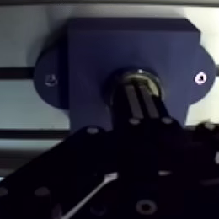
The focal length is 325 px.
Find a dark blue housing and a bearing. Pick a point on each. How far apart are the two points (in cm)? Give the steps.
Dark blue housing: at (93, 53), depth ≈ 17.8 cm
Bearing: at (140, 75), depth ≈ 17.8 cm
Difference in the image plane ≈ 2.8 cm
Depth difference = 17.8 − 17.8 = 0.0 cm
Distance = √(difference in the image plane² + depth difference²) = √(2.8² + 0.0²) = 2.8 cm
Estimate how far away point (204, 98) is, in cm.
21.9
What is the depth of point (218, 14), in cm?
19.2
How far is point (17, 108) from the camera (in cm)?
22.0
